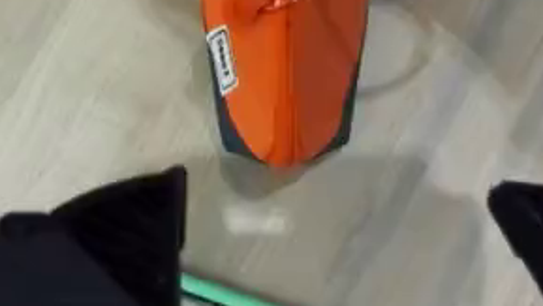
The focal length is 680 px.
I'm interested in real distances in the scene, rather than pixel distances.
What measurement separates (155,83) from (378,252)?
0.174m

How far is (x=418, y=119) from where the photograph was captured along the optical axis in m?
0.437

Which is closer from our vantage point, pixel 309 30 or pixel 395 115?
pixel 309 30

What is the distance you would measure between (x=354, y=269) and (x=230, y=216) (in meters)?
0.081

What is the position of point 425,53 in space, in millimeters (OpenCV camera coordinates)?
(95, -62, 442)

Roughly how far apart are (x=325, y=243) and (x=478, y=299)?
0.307 feet

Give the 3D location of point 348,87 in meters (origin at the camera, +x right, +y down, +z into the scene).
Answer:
(0.046, -0.040, 0.425)

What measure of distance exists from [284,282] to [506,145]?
15.8cm

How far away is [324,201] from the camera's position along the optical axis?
429 millimetres

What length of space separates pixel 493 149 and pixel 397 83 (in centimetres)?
6.9

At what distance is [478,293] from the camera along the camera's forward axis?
426mm

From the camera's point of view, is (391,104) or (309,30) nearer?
(309,30)

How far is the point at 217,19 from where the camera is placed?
37.6cm

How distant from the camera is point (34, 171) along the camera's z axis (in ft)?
1.392

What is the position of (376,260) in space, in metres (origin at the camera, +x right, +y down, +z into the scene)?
(0.062, 0.064, 0.426)

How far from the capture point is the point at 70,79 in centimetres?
43.3

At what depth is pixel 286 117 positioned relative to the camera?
1.201 ft

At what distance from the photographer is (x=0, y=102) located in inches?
16.91

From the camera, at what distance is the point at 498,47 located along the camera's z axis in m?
0.444

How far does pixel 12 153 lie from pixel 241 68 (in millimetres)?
166
